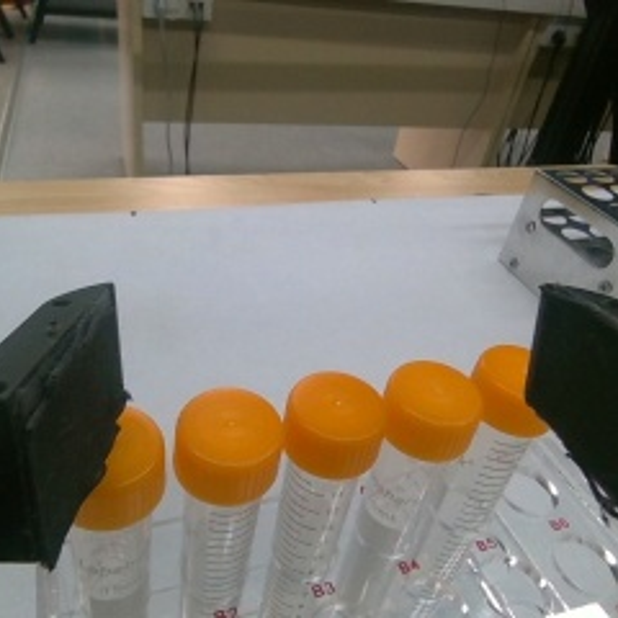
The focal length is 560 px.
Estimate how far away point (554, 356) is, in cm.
9.3
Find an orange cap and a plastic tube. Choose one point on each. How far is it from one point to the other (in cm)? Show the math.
Orange cap: at (227, 444), depth ≈ 10.2 cm
Plastic tube: at (333, 421), depth ≈ 11.0 cm
Difference in the image plane ≈ 2.0 cm
Depth difference = 11.0 − 10.2 = 0.8 cm
Straight-line distance = √(difference in the image plane² + depth difference²) = √(2.0² + 0.8²) = 2.2 cm
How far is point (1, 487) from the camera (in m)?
0.063
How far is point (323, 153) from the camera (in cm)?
242.5
